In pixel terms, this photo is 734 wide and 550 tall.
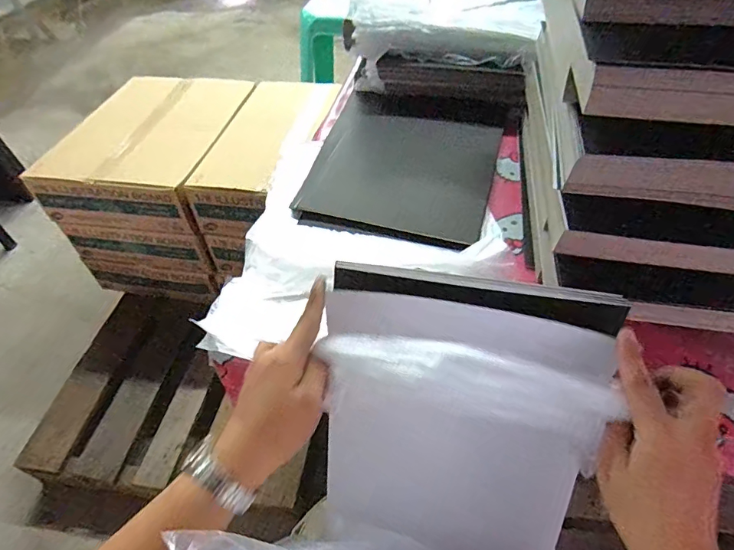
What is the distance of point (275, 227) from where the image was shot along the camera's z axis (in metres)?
0.595

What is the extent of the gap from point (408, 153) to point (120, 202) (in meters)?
0.740

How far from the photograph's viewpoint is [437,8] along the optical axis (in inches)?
32.62

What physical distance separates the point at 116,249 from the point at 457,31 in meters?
1.003

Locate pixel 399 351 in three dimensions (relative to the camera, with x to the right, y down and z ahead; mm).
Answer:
(25, 59, 349)

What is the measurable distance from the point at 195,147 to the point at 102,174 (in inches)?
8.54

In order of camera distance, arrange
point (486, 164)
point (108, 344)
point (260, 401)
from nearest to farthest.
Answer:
point (260, 401) < point (486, 164) < point (108, 344)

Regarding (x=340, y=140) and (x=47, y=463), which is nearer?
(x=340, y=140)

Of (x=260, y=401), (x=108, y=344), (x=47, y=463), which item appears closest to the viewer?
(x=260, y=401)

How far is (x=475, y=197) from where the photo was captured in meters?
0.659

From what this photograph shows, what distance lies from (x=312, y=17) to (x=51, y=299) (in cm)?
130.7

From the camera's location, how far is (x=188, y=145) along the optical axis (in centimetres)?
109.3

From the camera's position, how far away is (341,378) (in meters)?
0.365

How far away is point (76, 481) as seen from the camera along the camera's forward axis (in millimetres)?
1024

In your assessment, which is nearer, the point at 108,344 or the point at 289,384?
the point at 289,384

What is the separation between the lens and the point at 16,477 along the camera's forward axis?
1.128m

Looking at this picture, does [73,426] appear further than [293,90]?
No

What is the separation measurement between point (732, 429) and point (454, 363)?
0.283 meters

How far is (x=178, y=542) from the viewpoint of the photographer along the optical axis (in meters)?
0.258

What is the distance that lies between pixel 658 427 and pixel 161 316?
4.024 ft

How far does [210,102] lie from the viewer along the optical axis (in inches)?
49.38

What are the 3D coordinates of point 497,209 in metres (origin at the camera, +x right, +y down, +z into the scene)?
(0.186, -0.093, 0.638)

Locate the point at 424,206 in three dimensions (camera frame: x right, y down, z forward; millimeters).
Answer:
(84, -101, 657)
